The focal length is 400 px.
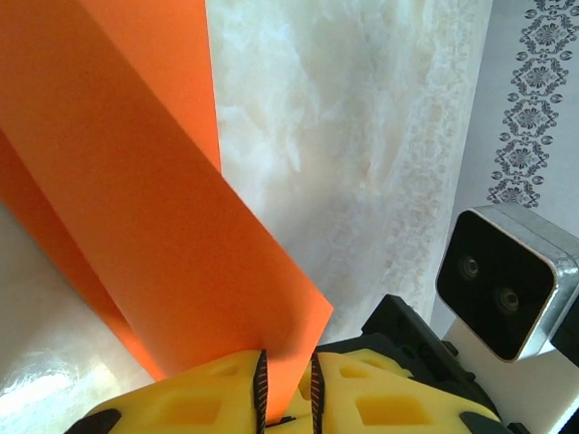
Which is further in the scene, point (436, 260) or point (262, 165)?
point (436, 260)

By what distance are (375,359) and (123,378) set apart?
86mm

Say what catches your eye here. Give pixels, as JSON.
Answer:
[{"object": "paper", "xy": [133, 173]}]

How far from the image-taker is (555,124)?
57.4 centimetres

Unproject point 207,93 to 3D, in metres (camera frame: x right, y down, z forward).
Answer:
(-0.023, -0.034, 0.110)

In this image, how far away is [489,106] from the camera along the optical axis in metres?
0.617

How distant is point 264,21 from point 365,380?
114 millimetres

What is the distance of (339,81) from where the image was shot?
0.611 feet

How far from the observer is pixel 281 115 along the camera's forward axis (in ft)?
0.491

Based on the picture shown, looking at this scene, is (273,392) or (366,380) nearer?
(366,380)

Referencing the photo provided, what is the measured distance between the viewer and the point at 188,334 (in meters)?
0.087

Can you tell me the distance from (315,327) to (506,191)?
61.1 cm

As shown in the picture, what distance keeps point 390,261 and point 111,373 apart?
0.849 ft

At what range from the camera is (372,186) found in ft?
0.833

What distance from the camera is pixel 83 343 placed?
94 millimetres

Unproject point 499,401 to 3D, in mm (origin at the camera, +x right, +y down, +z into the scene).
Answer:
(78, 68, 144)

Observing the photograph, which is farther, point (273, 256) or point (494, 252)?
point (494, 252)

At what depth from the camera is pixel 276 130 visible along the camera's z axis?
14.9 centimetres
